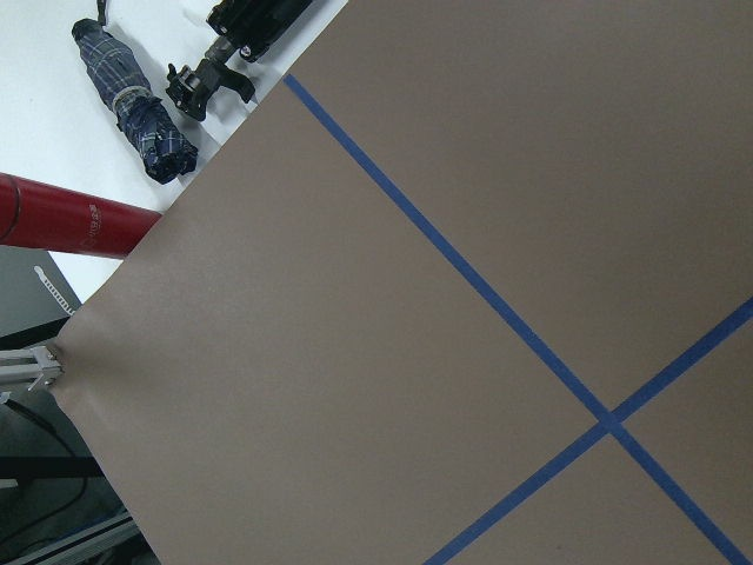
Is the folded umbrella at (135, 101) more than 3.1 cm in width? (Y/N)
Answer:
Y.
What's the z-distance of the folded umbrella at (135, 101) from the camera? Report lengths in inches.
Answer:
The depth is 24.4 in.
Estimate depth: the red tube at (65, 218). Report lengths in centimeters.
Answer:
The red tube at (65, 218) sits about 51.6 cm away.
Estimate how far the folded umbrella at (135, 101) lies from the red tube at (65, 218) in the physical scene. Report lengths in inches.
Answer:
They're about 7.1 in apart.
